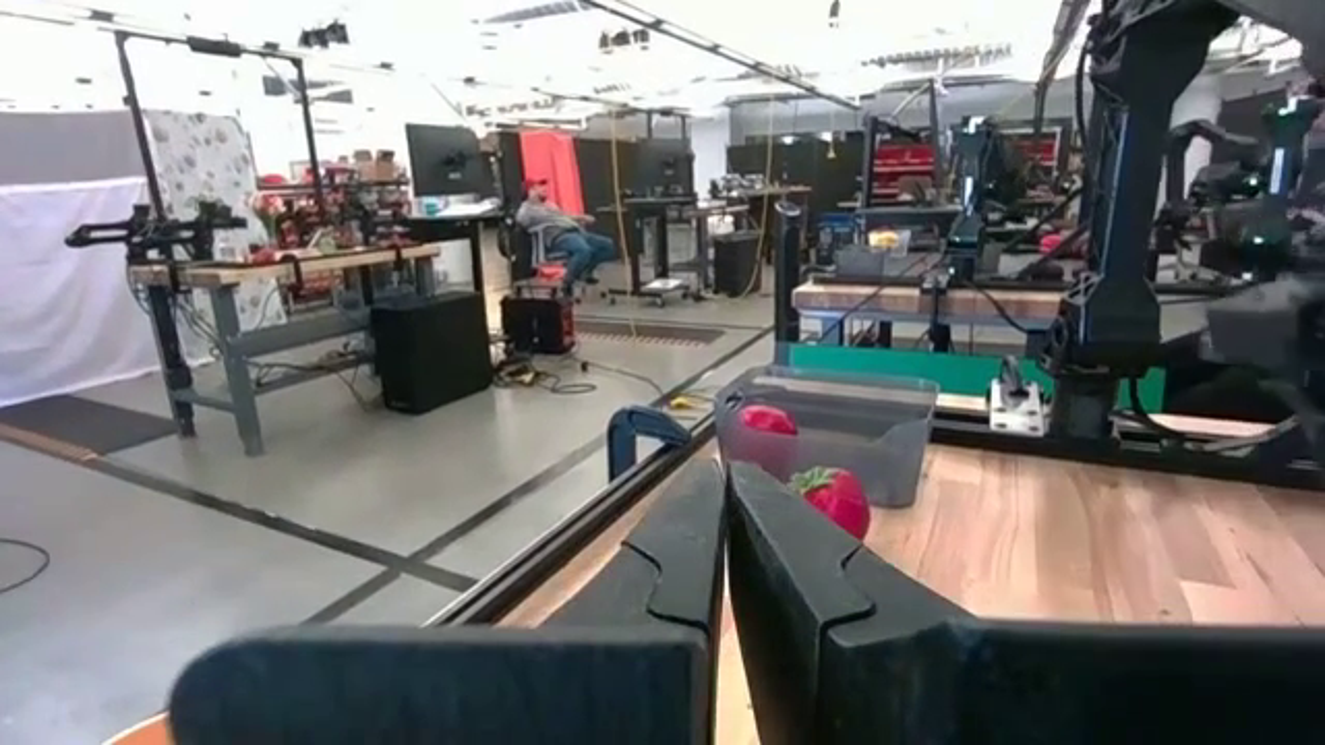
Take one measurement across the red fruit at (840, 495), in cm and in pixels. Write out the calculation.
Real size ≈ 5.5 cm
Edge pixels: (811, 469), (868, 521)
Size in the image = √((868 - 811)² + (521 - 469)²) = 77 px
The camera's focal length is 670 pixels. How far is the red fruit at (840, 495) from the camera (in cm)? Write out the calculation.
Depth = focal length · real size / size in the image = 670 · 5.5 / 77 = 47.9 cm
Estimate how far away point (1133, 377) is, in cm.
62.8
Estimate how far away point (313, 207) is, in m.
3.66
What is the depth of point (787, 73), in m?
5.42
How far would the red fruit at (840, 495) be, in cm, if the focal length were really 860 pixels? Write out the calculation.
Depth = focal length · real size / size in the image = 860 · 5.5 / 77 = 61.4 cm
